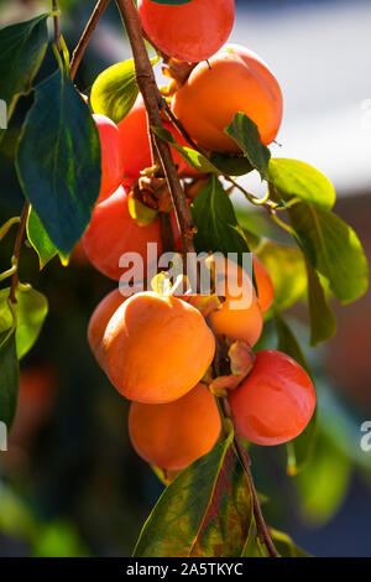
### The green leaf at (61,160): how wide in cm? Return JSON.
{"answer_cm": 4.4}

### I'm curious how wide the twig at (243,455) is. Measure in cm. Return JSON.
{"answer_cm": 0.5}

### Could you tell me the width of the ripe persimmon at (156,348) in cm? Return JSON.
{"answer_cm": 6.4}

### Give me the width of the red-tinged leaf at (202,510), please. Measure in cm. Return JSON.
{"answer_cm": 5.9}

### How much does the green leaf at (61,160) measure along its longest side in cm? Return JSON.
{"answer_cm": 9.8}

